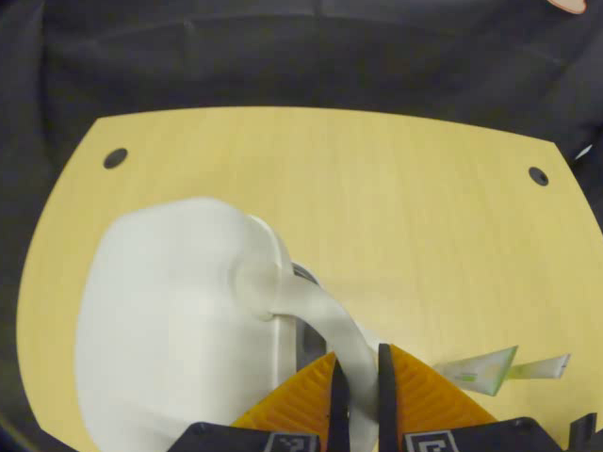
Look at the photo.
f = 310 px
Of point (299, 157) and point (426, 350), which lies nearer to the camera?
point (426, 350)

Work out how far the wooden table at (402, 207) is from the camera's viewpoint. I need it in inches.
19.4

How far does the camera sit from point (441, 436) (inches)?
2.6

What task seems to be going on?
Gripping a white container's handle

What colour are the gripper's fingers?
Orange and black

How far is the wooden table at (402, 207) away from point (299, 157) (inches)?
8.5

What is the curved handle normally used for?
Holding and lifting the container

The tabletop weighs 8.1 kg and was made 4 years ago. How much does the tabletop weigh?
The tabletop weighs 8.1 kg.

